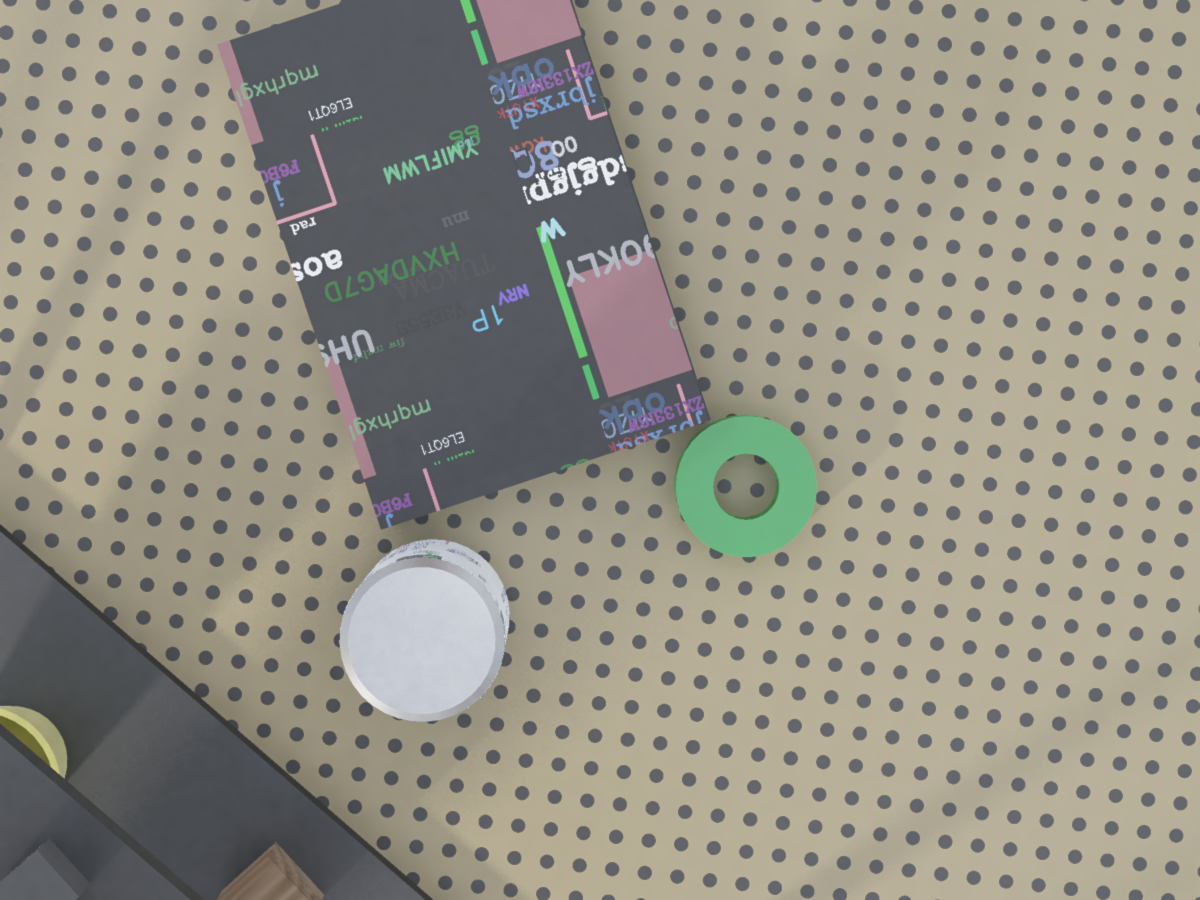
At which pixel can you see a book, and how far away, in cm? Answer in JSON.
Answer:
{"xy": [463, 242], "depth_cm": 124.5}

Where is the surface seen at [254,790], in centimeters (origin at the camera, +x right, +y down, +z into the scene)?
(-16.7, 16.5, 127.5)

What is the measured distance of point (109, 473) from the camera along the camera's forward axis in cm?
128.1

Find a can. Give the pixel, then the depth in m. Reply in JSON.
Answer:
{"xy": [425, 631], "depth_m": 1.176}

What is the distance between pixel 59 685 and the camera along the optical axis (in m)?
1.271

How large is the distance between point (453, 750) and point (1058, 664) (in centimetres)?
30.0

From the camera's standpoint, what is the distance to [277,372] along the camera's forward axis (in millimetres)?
1280

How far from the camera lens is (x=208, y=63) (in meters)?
1.273

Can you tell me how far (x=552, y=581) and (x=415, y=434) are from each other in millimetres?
103

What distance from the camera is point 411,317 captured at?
4.090 feet

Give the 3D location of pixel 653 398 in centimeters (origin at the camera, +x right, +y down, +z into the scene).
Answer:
(2.5, -2.4, 125.0)

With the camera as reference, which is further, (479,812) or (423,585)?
(479,812)

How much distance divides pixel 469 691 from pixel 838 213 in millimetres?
301

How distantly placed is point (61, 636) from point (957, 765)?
1.447ft

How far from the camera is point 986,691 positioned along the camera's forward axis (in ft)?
4.239

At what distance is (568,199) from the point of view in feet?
4.085

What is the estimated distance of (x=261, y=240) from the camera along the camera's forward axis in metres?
1.277

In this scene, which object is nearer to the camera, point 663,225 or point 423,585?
point 423,585
